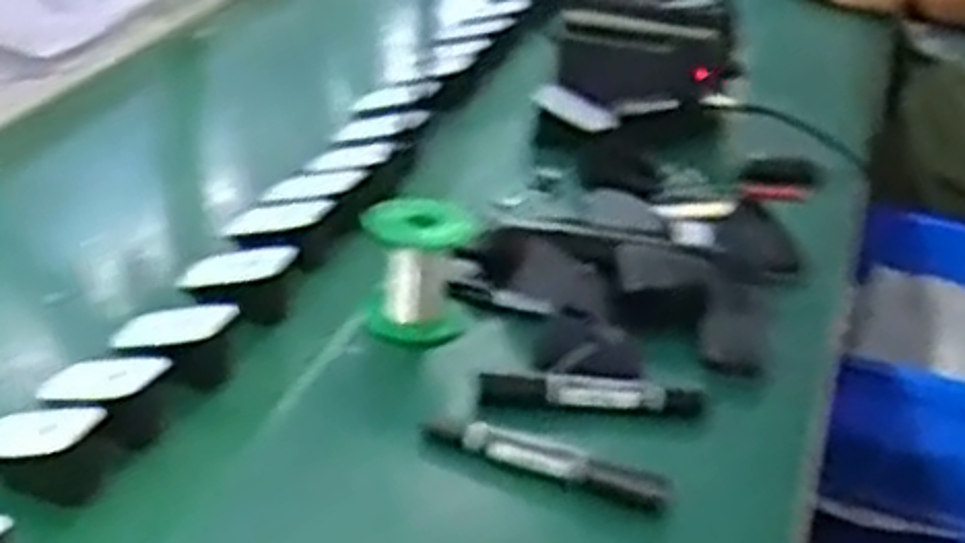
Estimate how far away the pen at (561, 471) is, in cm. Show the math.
Opposite edges: (424, 424), (669, 498)
Real size parallel to the image plane ≈ 14.4 cm
Size in the image = √((669 - 424)² + (498 - 424)²) = 256 px
Focal length ≈ 1400 px
Depth = focal length × real size / size in the image = 1400 × 14.4 / 256 = 78.8 cm
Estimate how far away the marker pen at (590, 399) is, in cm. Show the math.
Opposite edges: (476, 387), (704, 401)
Real size parallel to the image plane ≈ 13.9 cm
Size in the image = √((704 - 476)² + (401 - 387)²) = 228 px
Depth = focal length × real size / size in the image = 1400 × 13.9 / 228 = 85.4 cm
